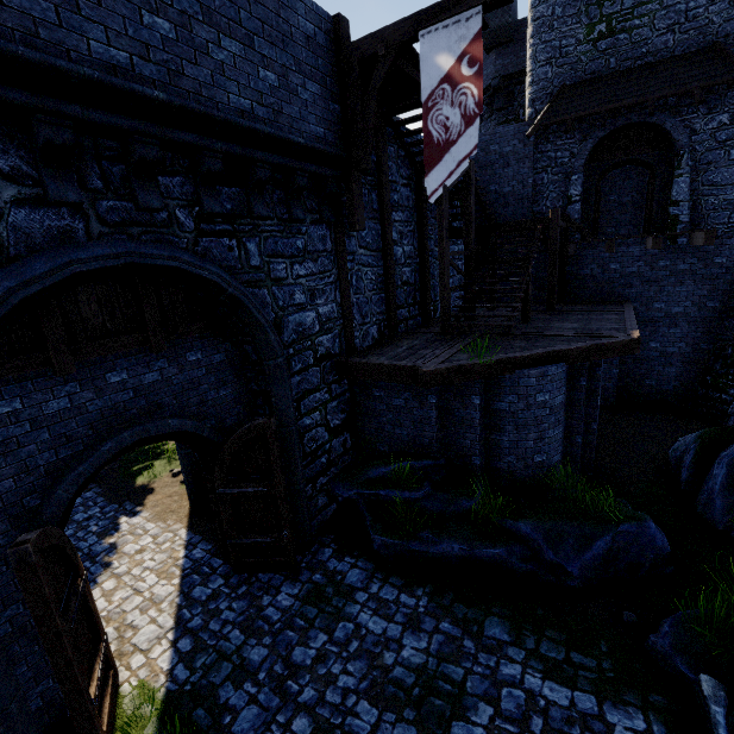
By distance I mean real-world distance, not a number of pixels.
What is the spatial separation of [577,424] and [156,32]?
1068 centimetres

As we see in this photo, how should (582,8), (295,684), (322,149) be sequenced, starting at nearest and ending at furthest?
1. (295,684)
2. (322,149)
3. (582,8)

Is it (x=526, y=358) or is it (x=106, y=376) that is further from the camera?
(x=526, y=358)

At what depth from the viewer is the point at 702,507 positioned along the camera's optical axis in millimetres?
8380

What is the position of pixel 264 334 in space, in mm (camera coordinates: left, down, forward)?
(1891, -595, 7035)

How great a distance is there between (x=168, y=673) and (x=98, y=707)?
1.25m

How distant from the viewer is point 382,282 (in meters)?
10.8

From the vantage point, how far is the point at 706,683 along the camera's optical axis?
183 inches

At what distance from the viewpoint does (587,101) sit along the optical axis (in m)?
13.4

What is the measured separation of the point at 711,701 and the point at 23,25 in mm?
10403

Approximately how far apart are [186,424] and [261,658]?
13.6 feet

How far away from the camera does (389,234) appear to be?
34.7 ft

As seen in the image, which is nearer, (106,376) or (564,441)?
(106,376)

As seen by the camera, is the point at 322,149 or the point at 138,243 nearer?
the point at 138,243

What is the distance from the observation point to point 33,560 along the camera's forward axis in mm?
4246

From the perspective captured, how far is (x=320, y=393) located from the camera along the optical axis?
8.86 m

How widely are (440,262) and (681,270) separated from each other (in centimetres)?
998

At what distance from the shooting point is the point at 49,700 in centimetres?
555

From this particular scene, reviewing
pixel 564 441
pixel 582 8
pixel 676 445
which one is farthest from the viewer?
pixel 582 8

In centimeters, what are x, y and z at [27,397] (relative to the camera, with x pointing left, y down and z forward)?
(456, 42, 510)

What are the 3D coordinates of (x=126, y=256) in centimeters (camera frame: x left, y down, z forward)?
(311, -143, 491)

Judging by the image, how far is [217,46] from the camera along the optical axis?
550cm

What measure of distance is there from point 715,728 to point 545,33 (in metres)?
19.0
